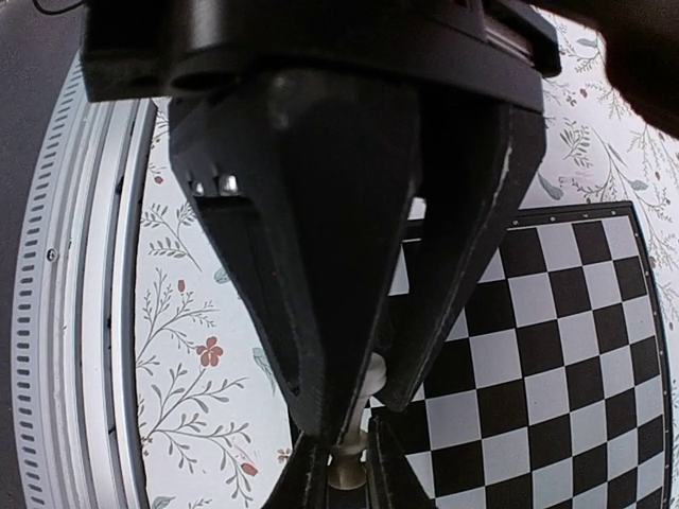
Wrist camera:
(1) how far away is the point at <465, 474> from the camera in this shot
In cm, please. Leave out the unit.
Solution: 17.7
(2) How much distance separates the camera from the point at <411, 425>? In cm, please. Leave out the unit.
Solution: 18.7
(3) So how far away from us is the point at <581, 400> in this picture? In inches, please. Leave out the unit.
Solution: 7.3
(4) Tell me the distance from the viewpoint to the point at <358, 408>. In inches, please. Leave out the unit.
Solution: 3.2
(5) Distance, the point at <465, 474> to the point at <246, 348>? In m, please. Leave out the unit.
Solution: 0.155
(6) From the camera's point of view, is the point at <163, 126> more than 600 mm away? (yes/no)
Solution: No
